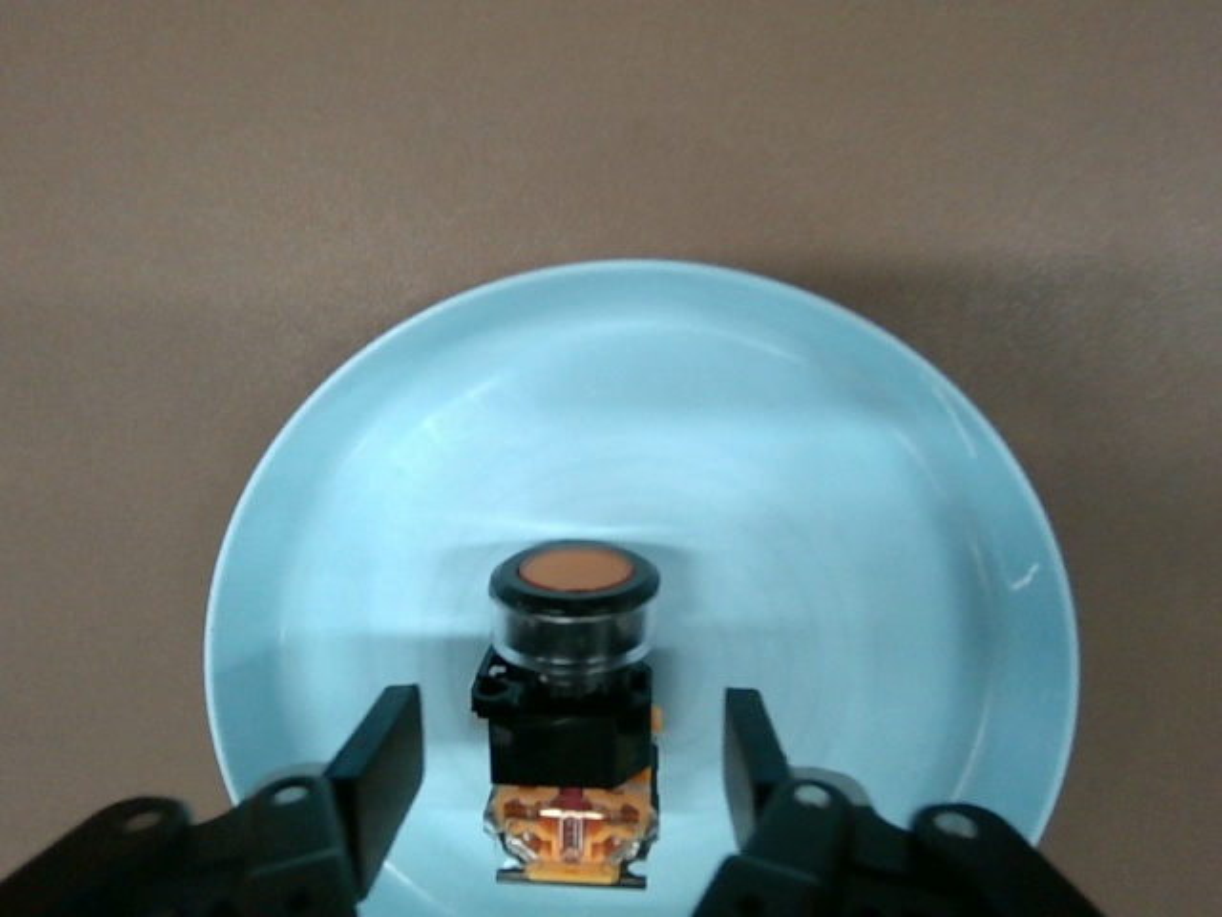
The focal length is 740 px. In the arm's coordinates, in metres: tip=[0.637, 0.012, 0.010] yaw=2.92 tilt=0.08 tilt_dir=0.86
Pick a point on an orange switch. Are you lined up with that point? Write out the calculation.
Orange switch: pixel (569, 660)
Where the gripper would land: (570, 746)
Offset right in the image ≈ 0.003 m
Offset up in the image ≈ 0.028 m
Image right, in the arm's axes = (cos(yaw), sin(yaw)) = (cos(2.92), sin(2.92)) = (-0.976, 0.220)
Image up, in the arm's axes = (-sin(yaw), cos(yaw)) = (-0.220, -0.976)
Move = offset right × image right + offset up × image up = 0.003 × (-0.976, 0.220) + 0.028 × (-0.220, -0.976) = (-0.009, -0.027) m
New position = tip + move = (0.637, 0.012) + (-0.009, -0.027) = (0.628, -0.015) m
Length of the move = √((-0.009)² + (-0.027)²) = 0.028 m
Lined up (within 0.02 m)? 0.028 ≥ 0.02, so no
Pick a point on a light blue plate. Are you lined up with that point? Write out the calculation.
Light blue plate: pixel (764, 440)
Where the gripper would land: (570, 746)
Offset right in the image ≈ 0.042 m
Offset up in the image ≈ 0.068 m
Image right, in the arm's axes = (cos(yaw), sin(yaw)) = (cos(2.92), sin(2.92)) = (-0.976, 0.220)
Image up, in the arm's axes = (-sin(yaw), cos(yaw)) = (-0.220, -0.976)
Move = offset right × image right + offset up × image up = 0.042 × (-0.976, 0.220) + 0.068 × (-0.220, -0.976) = (-0.056, -0.057) m
New position = tip + move = (0.637, 0.012) + (-0.056, -0.057) = (0.581, -0.045) m
Length of the move = √((-0.056)² + (-0.057)²) = 0.080 m
Lined up (within 0.02 m)? 0.080 ≥ 0.02, so no
